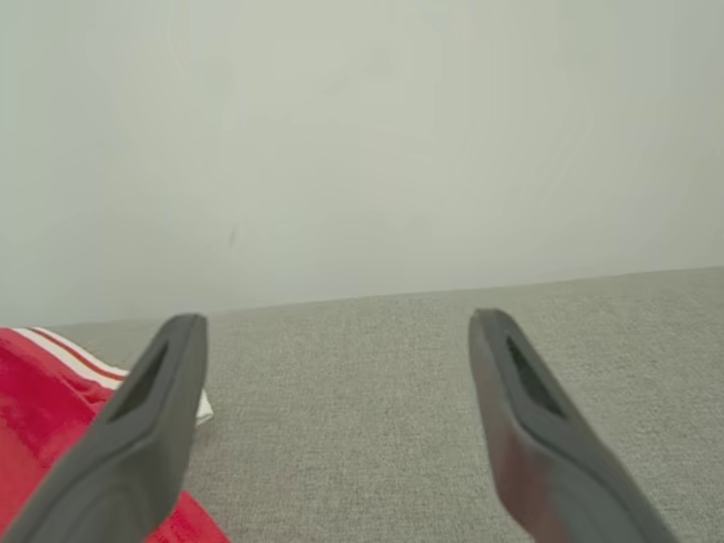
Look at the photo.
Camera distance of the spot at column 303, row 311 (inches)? 18.1 in.
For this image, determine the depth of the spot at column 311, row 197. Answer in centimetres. Somewhere near 61.7 cm.
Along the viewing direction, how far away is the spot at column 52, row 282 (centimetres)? Looks like 65.4 cm.
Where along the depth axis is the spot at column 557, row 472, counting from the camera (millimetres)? Depth: 78 mm.
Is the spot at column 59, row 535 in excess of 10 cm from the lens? Nope
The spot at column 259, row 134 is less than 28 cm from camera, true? Nope
